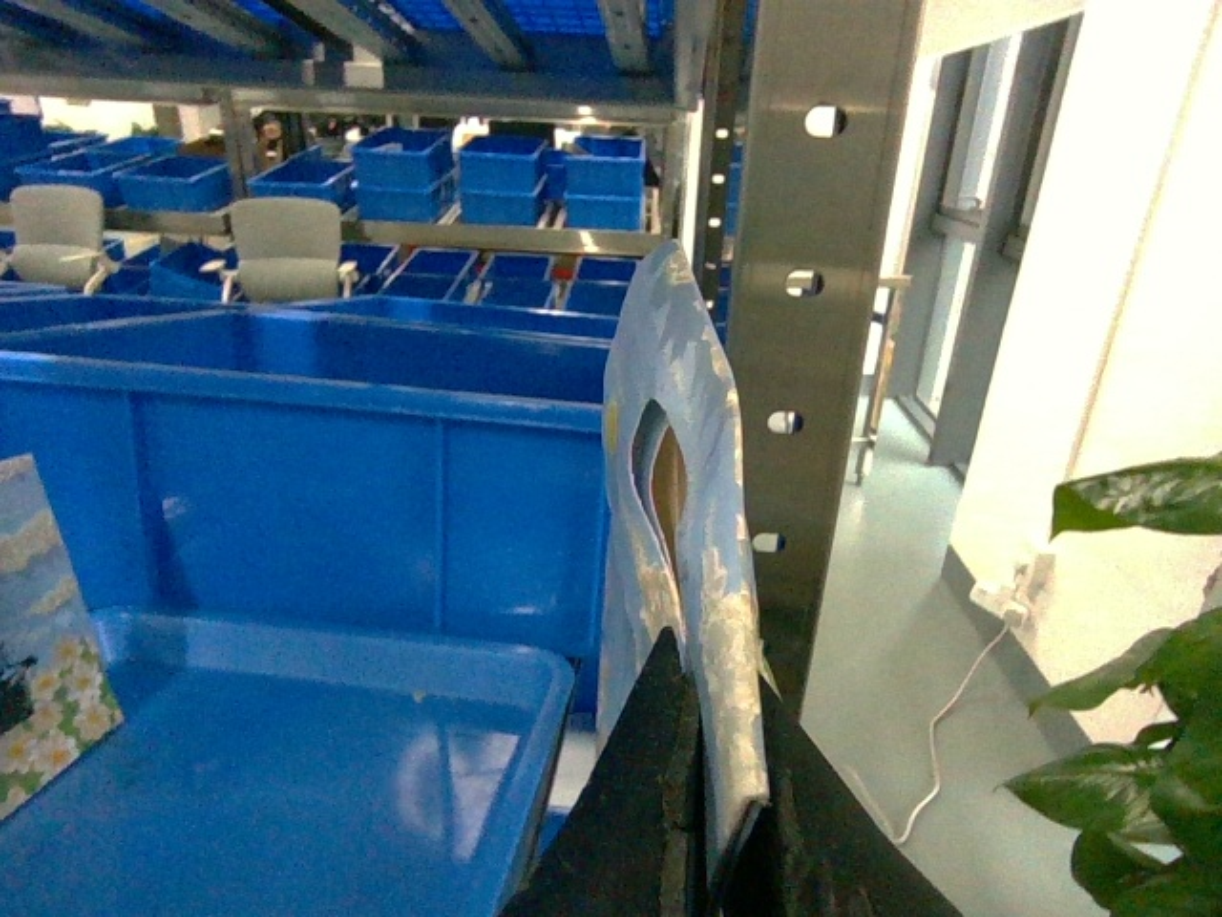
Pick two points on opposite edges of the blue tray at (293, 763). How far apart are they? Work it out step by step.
Actual span ≈ 24.1 cm
Edges: (77, 763), (550, 763)
Span in the image = 550 - 77 = 473 px
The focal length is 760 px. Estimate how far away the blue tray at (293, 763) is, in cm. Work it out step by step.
Depth = focal length · actual span / span in the image = 760 · 24.1 / 473 = 38.7 cm
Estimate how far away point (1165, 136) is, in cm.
129.8
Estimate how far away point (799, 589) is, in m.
0.299
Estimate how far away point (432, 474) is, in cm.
44.9
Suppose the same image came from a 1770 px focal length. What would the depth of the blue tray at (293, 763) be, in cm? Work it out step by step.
Depth = focal length · actual span / span in the image = 1770 · 24.1 / 473 = 90.2 cm
